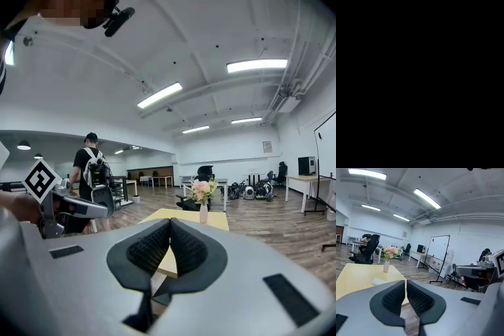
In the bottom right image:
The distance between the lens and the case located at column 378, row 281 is 40 centimeters.
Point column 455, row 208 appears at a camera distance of 273 centimeters.
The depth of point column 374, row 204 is 272 centimeters.
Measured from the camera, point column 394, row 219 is 488 centimeters away.
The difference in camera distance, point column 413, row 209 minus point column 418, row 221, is -65 centimeters.
